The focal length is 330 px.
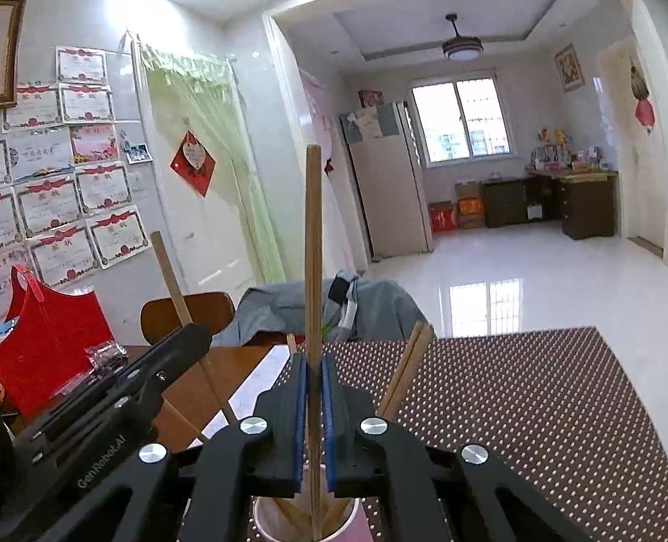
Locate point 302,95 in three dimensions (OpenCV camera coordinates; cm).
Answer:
(-18.5, -111.6, 185.8)

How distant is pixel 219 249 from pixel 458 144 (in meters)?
2.63

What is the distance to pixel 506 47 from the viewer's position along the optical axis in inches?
94.59

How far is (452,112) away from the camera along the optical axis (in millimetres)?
2948

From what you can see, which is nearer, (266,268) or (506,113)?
(266,268)

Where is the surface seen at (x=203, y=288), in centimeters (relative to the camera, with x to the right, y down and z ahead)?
(-64.9, 8.2, 153.6)

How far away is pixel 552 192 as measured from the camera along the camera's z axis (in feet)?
9.13

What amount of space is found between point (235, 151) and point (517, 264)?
214.0 cm

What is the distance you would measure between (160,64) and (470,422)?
1.73m

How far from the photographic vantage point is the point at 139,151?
3.692 feet

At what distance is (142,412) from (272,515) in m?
0.13

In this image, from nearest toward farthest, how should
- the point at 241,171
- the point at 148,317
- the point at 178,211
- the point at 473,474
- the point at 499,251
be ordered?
the point at 473,474 < the point at 148,317 < the point at 178,211 < the point at 241,171 < the point at 499,251

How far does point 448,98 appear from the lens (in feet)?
9.53

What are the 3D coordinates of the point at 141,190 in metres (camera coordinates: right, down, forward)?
(-0.774, -0.338, 1.136)

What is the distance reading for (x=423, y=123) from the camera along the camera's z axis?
10.085 feet

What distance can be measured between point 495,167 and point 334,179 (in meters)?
1.86

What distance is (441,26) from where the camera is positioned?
2.13 metres

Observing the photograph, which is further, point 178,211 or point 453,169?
point 453,169

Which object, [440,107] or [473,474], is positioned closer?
[473,474]

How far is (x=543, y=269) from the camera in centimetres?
204.7

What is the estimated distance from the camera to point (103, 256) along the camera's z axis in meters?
0.95

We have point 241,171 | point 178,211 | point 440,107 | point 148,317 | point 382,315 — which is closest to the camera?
point 382,315

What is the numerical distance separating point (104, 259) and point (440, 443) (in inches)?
45.39
